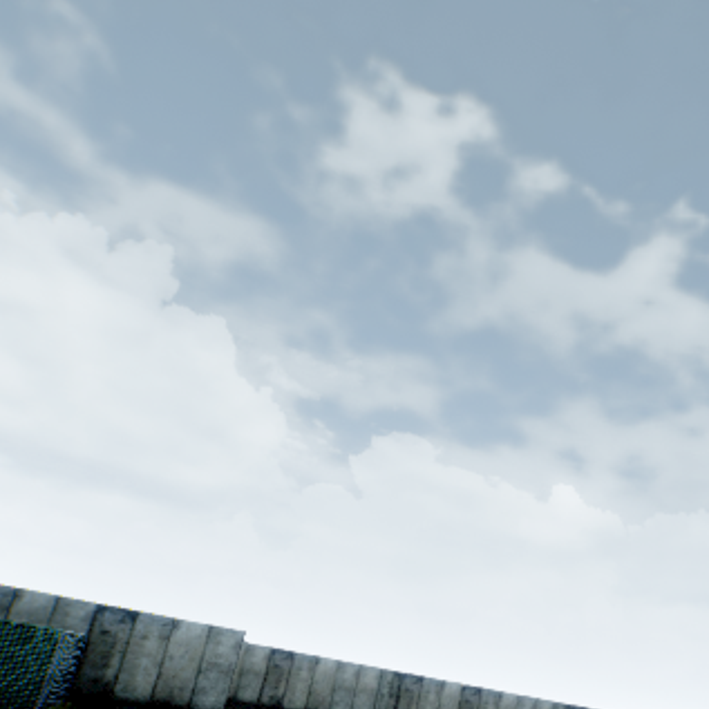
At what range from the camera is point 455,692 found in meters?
38.0

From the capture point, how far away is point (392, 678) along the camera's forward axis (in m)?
37.6

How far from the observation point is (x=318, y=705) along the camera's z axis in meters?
36.4

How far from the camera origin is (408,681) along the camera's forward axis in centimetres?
3776

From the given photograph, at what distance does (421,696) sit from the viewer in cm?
3757

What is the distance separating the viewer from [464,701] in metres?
37.9

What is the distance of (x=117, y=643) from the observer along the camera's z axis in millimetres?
24789

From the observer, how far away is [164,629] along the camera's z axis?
25.2 m
